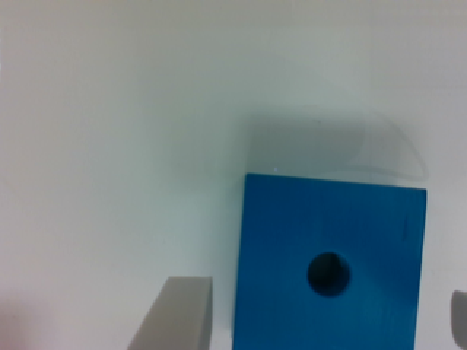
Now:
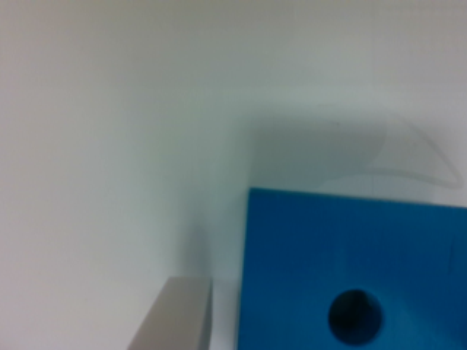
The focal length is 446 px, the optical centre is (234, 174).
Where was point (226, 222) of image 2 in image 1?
[229, 202]
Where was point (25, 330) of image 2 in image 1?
[65, 287]
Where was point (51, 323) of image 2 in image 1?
[87, 281]
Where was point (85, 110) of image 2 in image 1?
[115, 109]
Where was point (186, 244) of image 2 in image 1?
[196, 219]
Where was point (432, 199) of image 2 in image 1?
[397, 184]
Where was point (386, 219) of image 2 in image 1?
[353, 197]
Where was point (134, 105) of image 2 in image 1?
[155, 106]
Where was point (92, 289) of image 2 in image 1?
[120, 255]
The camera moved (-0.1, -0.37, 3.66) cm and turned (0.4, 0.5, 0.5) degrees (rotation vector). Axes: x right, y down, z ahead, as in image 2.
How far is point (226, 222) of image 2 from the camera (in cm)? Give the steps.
In image 1: (229, 202)
Lens distortion: small
Without the rotation = (229, 202) rotated by (-0.4, -0.5, -0.5) degrees = (225, 205)
Shift in y = 205 - 222 = -17 px
Pixels from centre = 205 - 174 = 31 px
Depth = (focal length × move down - pixels from centre × move ahead) / shift = (446 × (-0.37) - 31 × 3.66) / (-17) = (-165.02 - 113.46) / (-17) = -278.48 / (-17) = 16.4 cm
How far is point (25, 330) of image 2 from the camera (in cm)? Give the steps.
In image 1: (65, 287)
Lens distortion: small
Without the rotation = (65, 287) rotated by (-0.4, -0.5, -0.5) degrees = (61, 292)
Shift in y = 292 - 330 = -38 px
Pixels from centre = 292 - 174 = 118 px
Depth = (focal length × move down - pixels from centre × move ahead) / shift = (446 × (-0.37) - 118 × 3.66) / (-38) = (-165.02 - 431.88) / (-38) = -596.9 / (-38) = 15.7 cm
